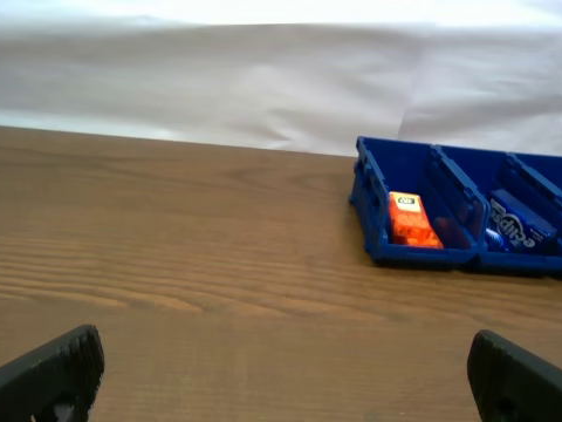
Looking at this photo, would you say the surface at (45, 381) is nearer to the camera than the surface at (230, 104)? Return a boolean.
True
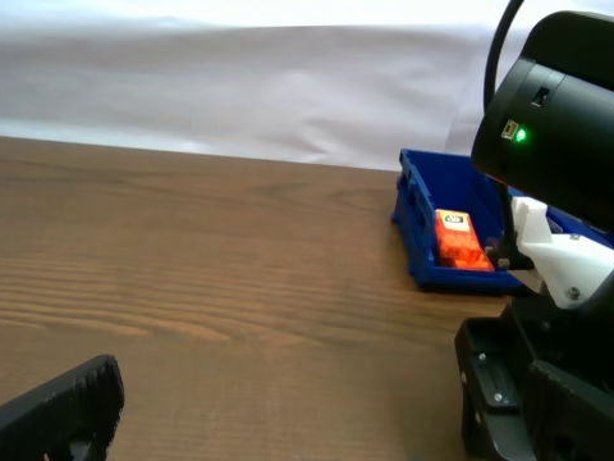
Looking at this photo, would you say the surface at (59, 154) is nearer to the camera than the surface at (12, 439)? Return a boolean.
False
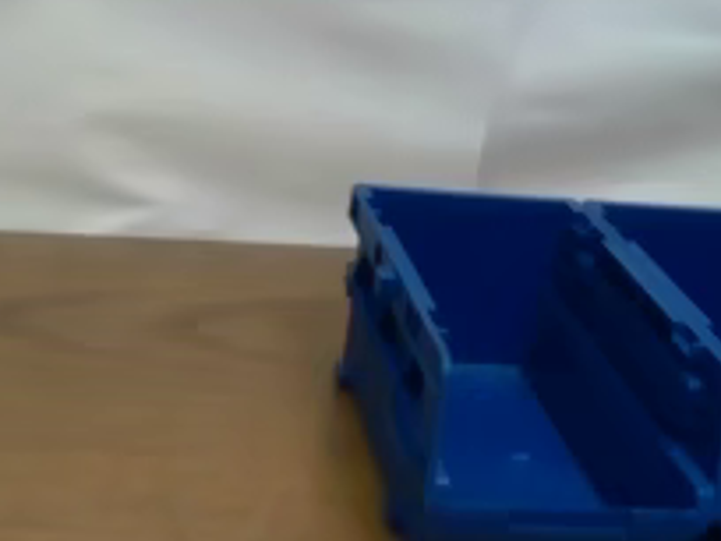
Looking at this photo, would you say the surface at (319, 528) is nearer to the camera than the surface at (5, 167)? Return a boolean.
True
